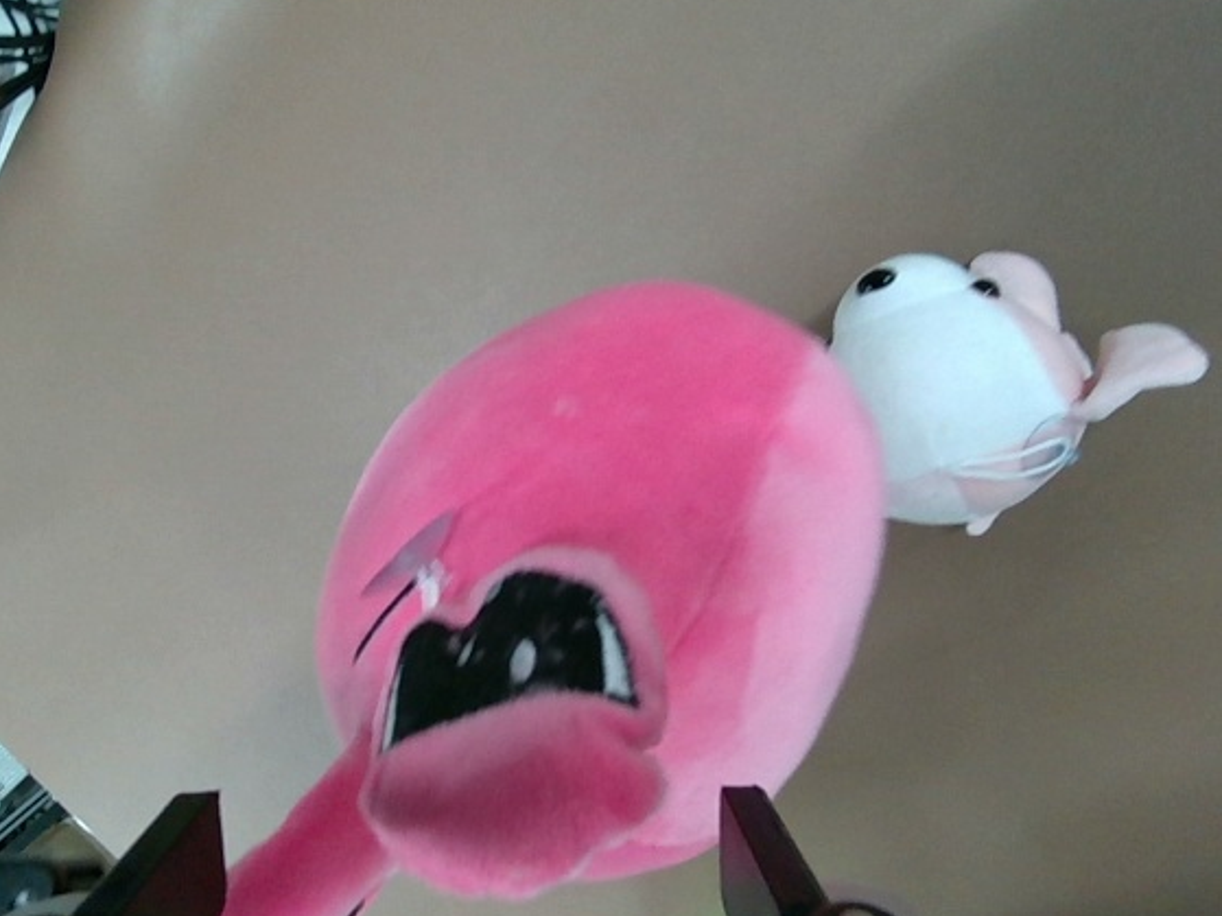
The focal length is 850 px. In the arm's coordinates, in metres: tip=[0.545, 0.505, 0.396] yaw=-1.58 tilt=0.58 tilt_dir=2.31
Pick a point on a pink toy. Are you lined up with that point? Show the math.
Pink toy: at (602, 569)
Spot straight below the gripper: (801, 295)
Gap right in the image ≈ 0.018 m, ignoring height (the point only appears left of the landing spot because of the viewpoint)
Gap up in the image ≈ 0.046 m, ignoring height (the point only appears below the landing spot because of the viewpoint)
Image right, in the arm's axes = (cos(yaw), sin(yaw)) = (cos(-1.58), sin(-1.58)) = (-0.009, -1.000)
Image up, in the arm's axes = (-sin(yaw), cos(yaw)) = (1.000, -0.009)
Move = gap right · image right + gap up · image up = 0.018 · (-0.009, -1.000) + 0.046 · (1.000, -0.009) = (0.046, -0.018) m
Target = tip + move = (0.545, 0.505) + (0.046, -0.018) = (0.591, 0.487) m
Distance to move = √(0.046² + (-0.018)²) = 0.049 m
Lined up (within 0.02 m)? 0.049 ≥ 0.02, so no
